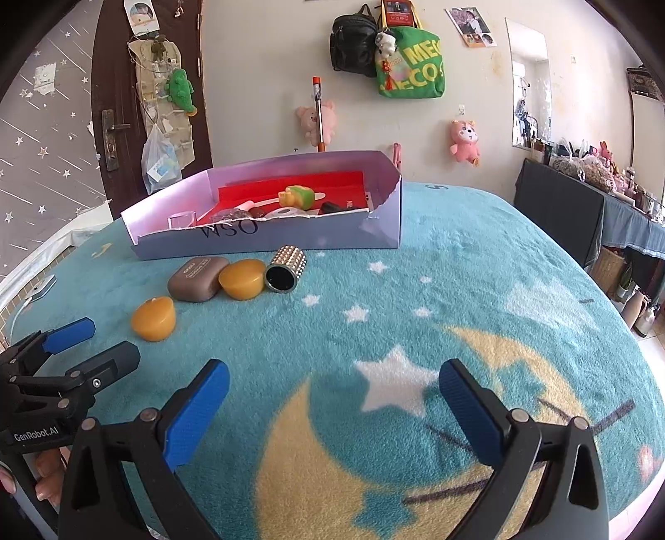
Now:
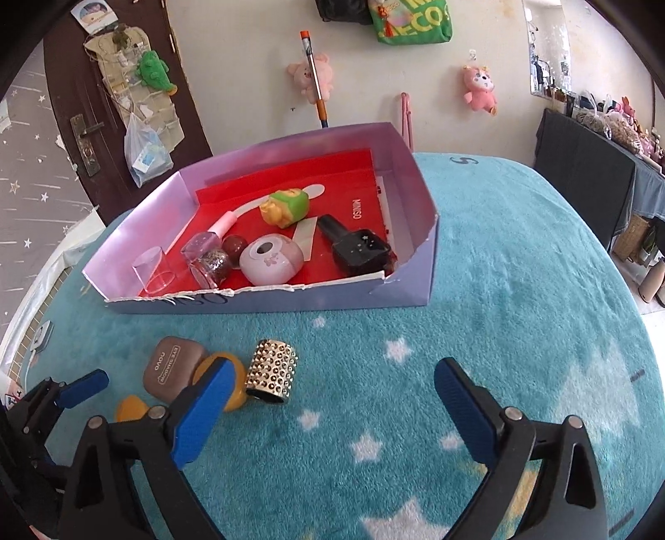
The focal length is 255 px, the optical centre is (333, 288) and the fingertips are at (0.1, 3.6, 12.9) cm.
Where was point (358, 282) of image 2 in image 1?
[351, 213]
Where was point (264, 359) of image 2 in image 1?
[284, 252]
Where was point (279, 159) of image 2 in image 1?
[290, 173]
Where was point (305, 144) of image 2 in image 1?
[311, 165]
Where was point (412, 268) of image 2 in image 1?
[387, 211]
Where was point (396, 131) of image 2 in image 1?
[385, 157]
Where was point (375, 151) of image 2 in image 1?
[366, 175]
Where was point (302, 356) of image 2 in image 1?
[307, 269]
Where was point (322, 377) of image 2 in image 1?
[322, 279]
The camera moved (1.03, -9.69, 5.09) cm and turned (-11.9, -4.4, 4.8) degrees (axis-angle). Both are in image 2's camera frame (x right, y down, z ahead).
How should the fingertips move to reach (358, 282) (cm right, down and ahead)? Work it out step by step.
Same point in image 1: (351, 213)
Lens distortion: small
Corrected for the turn = (351, 213) rotated by (11.9, 4.4, -4.8) degrees = (364, 148)
Shift in y = 148 - 282 = -134 px
Pixels from centre = 148 - 288 = -140 px
Depth = (focal length * move down - pixels from centre * move ahead) / shift = (255 * (-9.69) - (-140) * 5.09) / (-134) = (-2470.95 - (-712.6)) / (-134) = -1758.35 / (-134) = 13.1 cm
Right of the camera = (x - centre x) * depth / focal length = (358 - 333) * 13.1 / 255 = 1.3 cm
Down from the camera = (y - centre y) * depth / focal length = (282 - 288) * 13.1 / 255 = -0.3 cm
From the fingertips = (right, down, depth) - fingertips = (1.3, -0.3, 13.1) - (0.1, 3.6, 12.9) = (1.2, -3.9, 0.2) cm
Between the fingers? no
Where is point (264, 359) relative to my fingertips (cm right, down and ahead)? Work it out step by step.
Same point in image 1: (284, 252)
Lens distortion: small
Corrected for the turn = (284, 252) rotated by (11.9, 4.4, -4.8) degrees = (297, 200)
Shift in y = 200 - 359 = -159 px
Pixels from centre = 200 - 288 = -88 px
Depth = (focal length * move down - pixels from centre * move ahead) / shift = (255 * (-9.69) - (-88) * 5.09) / (-159) = (-2470.95 - (-447.92)) / (-159) = -2023.03 / (-159) = 12.7 cm
Right of the camera ≈ -3.6 cm
Down from the camera ≈ 3.7 cm
From the fingertips = (right, down, depth) - fingertips = (-3.6, 3.7, 12.7) - (0.1, 3.6, 12.9) = (-3.7, 0.1, -0.2) cm
Between the fingers? maybe
